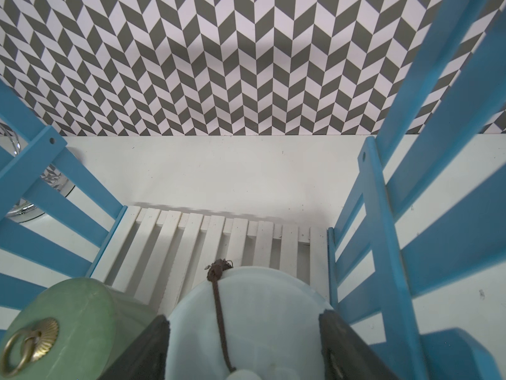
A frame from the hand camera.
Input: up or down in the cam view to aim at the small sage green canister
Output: down
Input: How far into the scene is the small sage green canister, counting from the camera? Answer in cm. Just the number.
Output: 13.9
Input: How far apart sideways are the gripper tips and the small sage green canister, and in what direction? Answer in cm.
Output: 11.3 left
